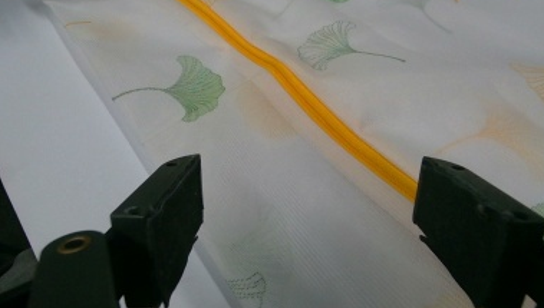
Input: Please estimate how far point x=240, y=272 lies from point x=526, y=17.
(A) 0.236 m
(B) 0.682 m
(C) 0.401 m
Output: A
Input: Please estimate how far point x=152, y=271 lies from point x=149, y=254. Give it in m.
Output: 0.004 m.
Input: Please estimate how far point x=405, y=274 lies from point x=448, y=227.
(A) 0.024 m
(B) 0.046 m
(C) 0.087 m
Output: B
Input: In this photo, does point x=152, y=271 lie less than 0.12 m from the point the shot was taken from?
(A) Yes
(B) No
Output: A
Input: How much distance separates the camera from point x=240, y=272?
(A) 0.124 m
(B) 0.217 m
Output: A
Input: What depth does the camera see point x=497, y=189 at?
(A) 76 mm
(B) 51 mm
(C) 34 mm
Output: A
